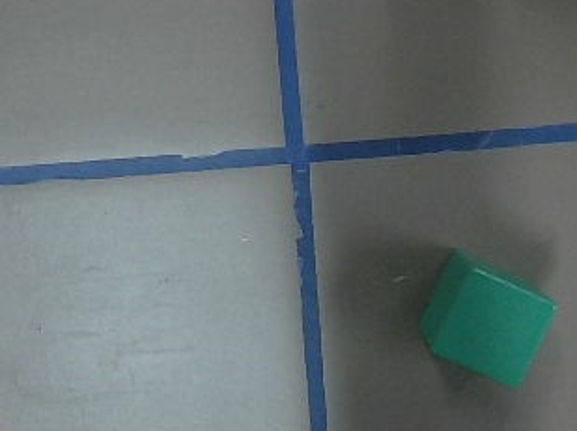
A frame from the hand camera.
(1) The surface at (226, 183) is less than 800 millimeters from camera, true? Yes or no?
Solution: yes
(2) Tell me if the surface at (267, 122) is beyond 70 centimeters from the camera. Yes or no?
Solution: no
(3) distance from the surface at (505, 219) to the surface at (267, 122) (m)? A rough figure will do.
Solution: about 0.14 meters
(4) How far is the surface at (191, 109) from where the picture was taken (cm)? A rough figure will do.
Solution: about 47 centimeters
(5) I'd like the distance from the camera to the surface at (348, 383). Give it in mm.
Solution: about 493 millimeters
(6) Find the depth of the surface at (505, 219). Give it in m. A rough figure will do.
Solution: about 0.48 meters
